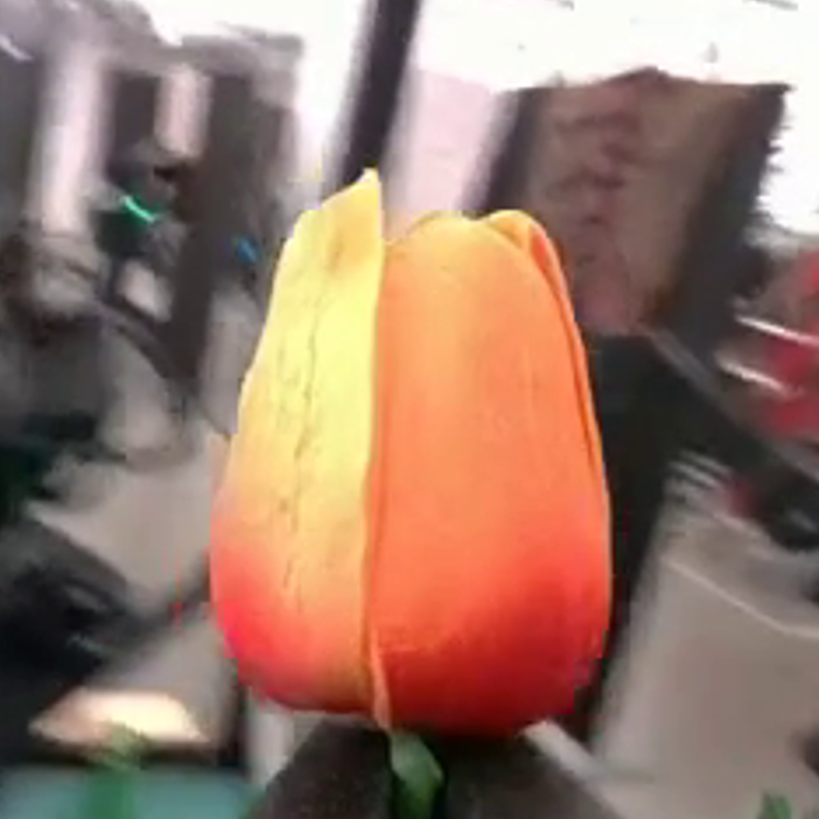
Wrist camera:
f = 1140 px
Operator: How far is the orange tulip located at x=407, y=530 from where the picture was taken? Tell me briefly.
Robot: The orange tulip located at x=407, y=530 appears at a camera distance of 9.3 cm.
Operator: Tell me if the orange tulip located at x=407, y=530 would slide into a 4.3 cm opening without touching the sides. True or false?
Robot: True
